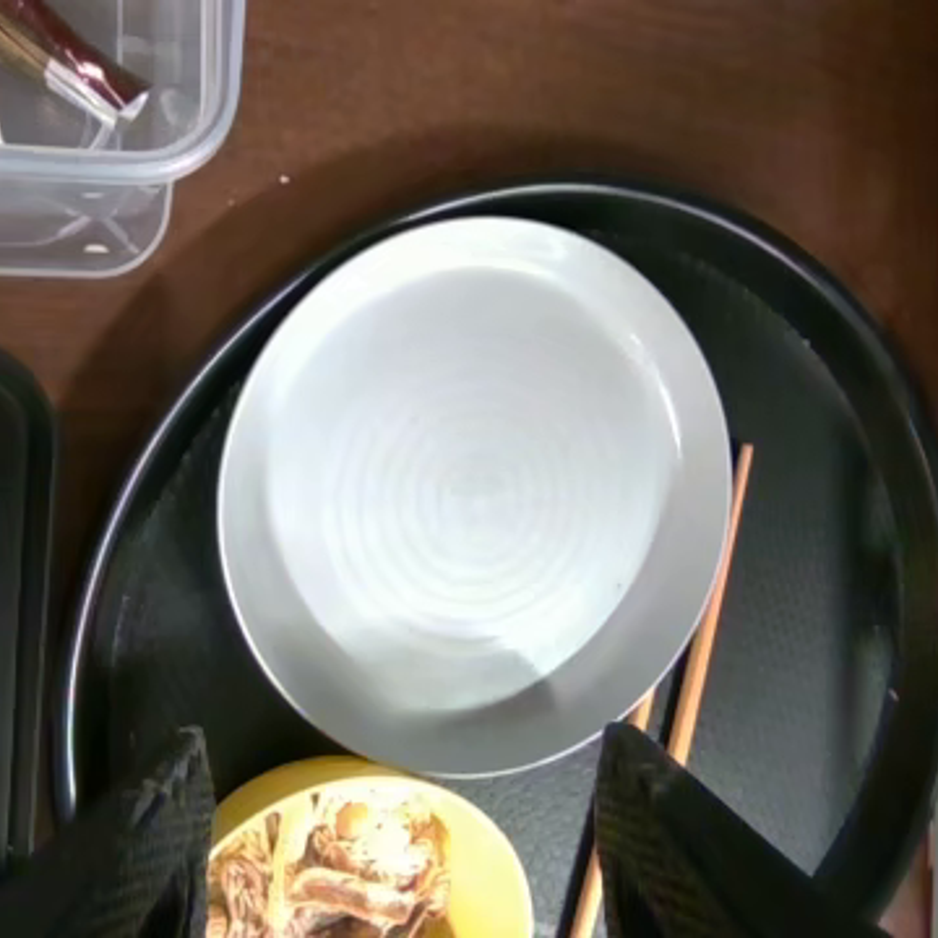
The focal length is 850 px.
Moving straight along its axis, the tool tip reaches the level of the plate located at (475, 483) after twenty centimetres.
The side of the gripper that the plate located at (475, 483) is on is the right.
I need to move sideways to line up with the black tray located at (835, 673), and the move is eighteen centimetres right.
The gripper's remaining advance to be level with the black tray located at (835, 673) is twenty-two centimetres.
